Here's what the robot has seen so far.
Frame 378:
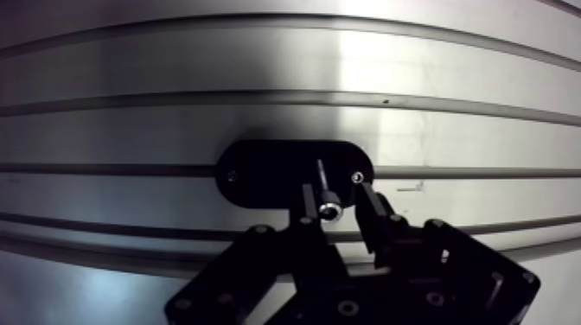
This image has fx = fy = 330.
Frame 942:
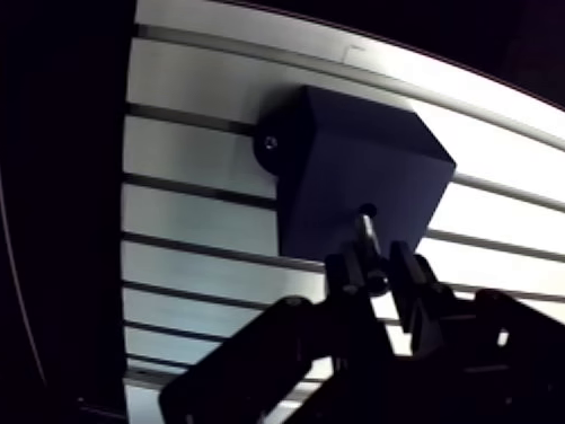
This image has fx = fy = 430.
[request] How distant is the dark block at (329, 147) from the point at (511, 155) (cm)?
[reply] 16.5 cm
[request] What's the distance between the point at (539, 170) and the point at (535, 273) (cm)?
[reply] 11.3 cm
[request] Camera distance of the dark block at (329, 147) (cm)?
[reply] 19.5 cm
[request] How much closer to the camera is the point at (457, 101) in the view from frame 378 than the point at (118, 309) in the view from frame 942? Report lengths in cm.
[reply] 13.9 cm
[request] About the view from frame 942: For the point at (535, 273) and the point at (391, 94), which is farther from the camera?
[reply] The point at (535, 273)
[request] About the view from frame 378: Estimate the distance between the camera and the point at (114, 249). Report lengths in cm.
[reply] 24.4 cm
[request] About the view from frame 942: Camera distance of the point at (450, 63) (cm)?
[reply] 24.3 cm
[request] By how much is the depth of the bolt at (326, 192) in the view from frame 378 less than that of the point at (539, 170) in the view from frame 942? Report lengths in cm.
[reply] 10.6 cm
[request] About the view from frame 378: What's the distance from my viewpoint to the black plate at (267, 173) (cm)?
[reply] 21.1 cm
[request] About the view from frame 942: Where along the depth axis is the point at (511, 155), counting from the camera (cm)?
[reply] 27.8 cm
